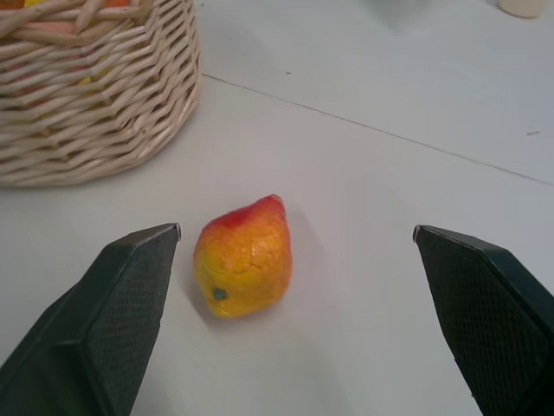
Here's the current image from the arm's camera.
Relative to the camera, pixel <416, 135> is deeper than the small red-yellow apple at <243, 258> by 5.0 inches.
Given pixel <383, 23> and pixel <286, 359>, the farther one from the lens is pixel <383, 23>.
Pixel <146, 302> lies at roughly 3.0 inches from the camera.
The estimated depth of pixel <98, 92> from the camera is 6.9 inches.
